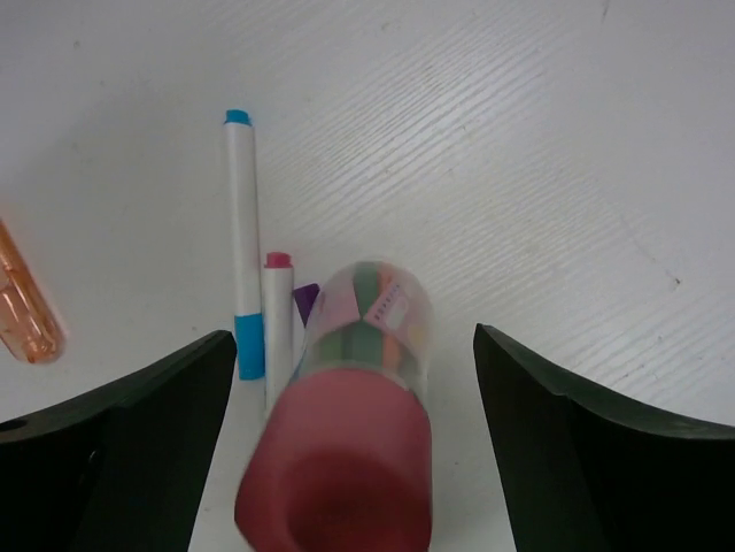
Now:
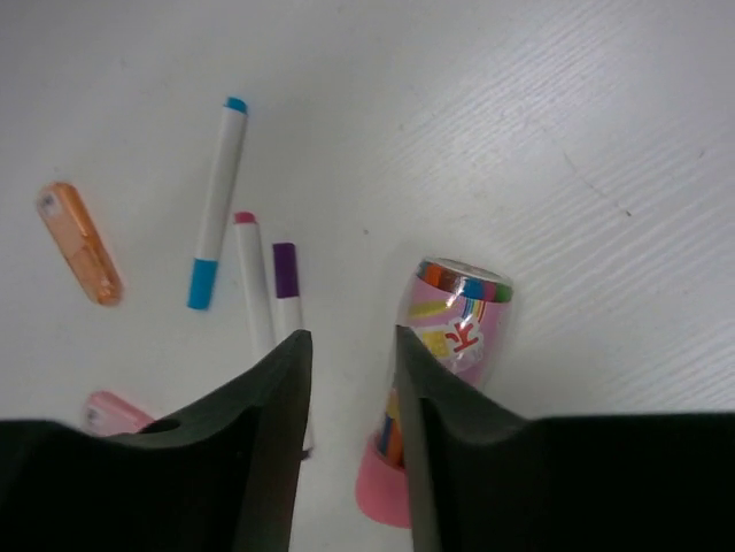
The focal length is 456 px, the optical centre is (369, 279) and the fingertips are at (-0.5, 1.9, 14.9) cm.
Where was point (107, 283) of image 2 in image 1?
[41, 333]
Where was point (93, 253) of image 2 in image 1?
[21, 293]
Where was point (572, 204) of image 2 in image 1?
[626, 268]
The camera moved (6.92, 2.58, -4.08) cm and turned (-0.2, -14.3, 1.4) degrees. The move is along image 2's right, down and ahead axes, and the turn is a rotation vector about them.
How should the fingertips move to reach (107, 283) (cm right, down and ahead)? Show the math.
Match in image 1: (41, 333)
Lens distortion: small
Without the rotation = (41, 333) rotated by (0.2, 14.3, -1.4) degrees = (191, 330)
Disparity in x = 191 - 107 = 84 px
Pixels from centre = 191 - 369 = -178 px
Depth = (focal length * move right - pixels from centre * move ahead) / disparity = (456 * 6.92 - (-178) * (-4.08)) / 84 = (3155.52 - 726.24) / 84 = 2429.28 / 84 = 28.9 cm
Right of the camera ≈ -16.8 cm
Down from the camera ≈ 0.3 cm
From the fingertips = (right, down, depth) - fingertips = (-16.8, 0.3, 28.9) - (-0.5, 1.9, 14.9) = (-16.3, -1.6, 14.0) cm
Between the fingers? no
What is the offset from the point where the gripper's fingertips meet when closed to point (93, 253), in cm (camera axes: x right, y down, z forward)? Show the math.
Match in image 1: (21, 293)
Lens distortion: small
Without the rotation = (21, 293) rotated by (0.2, 14.3, -1.4) degrees = (175, 296)
Disparity in x = 175 - 93 = 82 px
Pixels from centre = 175 - 369 = -194 px
Depth = (focal length * move right - pixels from centre * move ahead) / disparity = (456 * 6.92 - (-194) * (-4.08)) / 82 = (3155.52 - 791.52) / 82 = 2364 / 82 = 28.8 cm
Right of the camera ≈ -17.6 cm
Down from the camera ≈ -1.7 cm
From the fingertips = (right, down, depth) - fingertips = (-17.6, -1.7, 28.8) - (-0.5, 1.9, 14.9) = (-17.1, -3.6, 13.9) cm
Between the fingers? no
